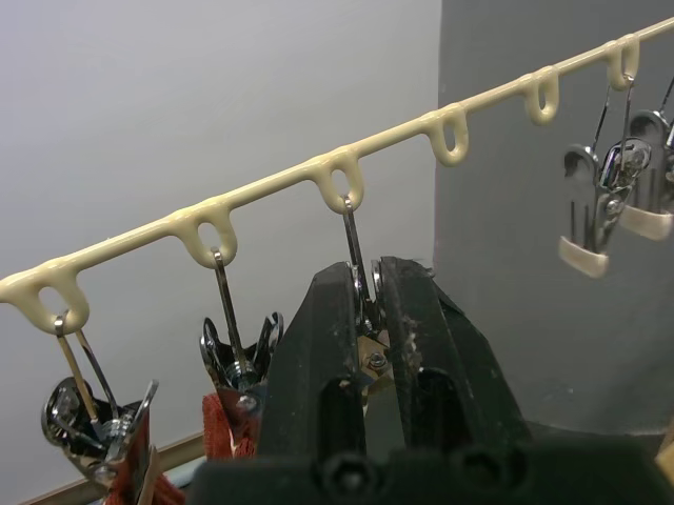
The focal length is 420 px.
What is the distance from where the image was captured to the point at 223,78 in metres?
0.736

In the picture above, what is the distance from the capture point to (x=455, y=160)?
0.145 meters

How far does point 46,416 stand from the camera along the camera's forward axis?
0.130 m

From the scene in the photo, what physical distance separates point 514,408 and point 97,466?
129mm

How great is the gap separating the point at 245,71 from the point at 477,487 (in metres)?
0.803

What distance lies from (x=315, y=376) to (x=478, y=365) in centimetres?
2.7

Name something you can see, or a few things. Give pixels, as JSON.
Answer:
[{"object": "metal clip", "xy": [354, 247]}]

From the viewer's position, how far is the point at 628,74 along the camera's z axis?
0.174 m

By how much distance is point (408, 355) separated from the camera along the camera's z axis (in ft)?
0.228

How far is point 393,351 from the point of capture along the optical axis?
7.4cm

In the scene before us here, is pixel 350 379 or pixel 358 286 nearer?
pixel 350 379

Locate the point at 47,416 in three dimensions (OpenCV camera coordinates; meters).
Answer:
(-0.094, 0.054, 0.130)

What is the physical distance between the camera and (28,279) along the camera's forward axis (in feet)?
0.358

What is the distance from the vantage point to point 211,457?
139 mm

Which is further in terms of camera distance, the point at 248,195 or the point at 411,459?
the point at 248,195

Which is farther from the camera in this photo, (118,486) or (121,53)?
(121,53)

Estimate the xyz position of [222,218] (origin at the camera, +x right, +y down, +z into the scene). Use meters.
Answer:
(-0.034, -0.009, 0.118)

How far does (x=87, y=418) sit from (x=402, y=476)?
0.126m
